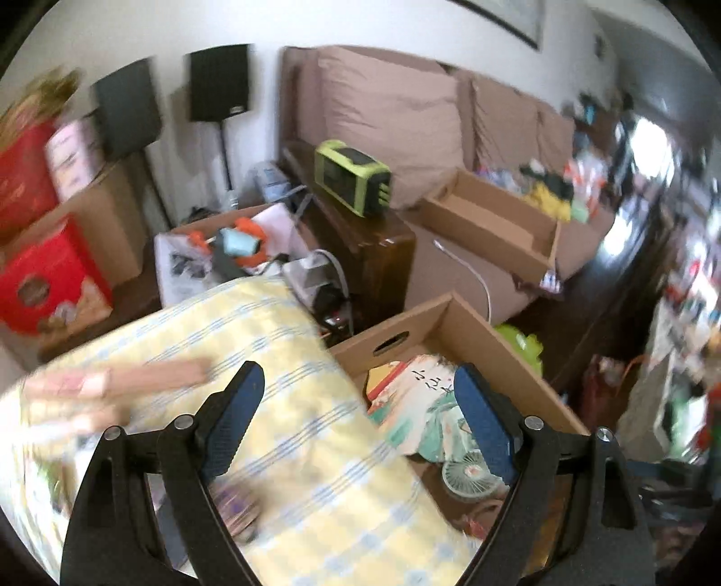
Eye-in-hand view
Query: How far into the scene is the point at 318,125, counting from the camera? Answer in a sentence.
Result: That's 724 mm.
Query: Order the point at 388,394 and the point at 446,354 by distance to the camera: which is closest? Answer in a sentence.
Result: The point at 388,394 sits closer.
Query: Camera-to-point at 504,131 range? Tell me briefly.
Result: Somewhere near 974 mm.
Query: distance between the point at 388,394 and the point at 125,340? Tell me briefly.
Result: Roughly 370 mm.
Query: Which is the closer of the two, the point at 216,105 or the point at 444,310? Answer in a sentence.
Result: The point at 444,310 is closest.
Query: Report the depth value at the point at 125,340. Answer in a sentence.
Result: Its depth is about 223 mm.
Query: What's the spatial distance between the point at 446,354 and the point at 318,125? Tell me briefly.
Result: Just about 715 mm.
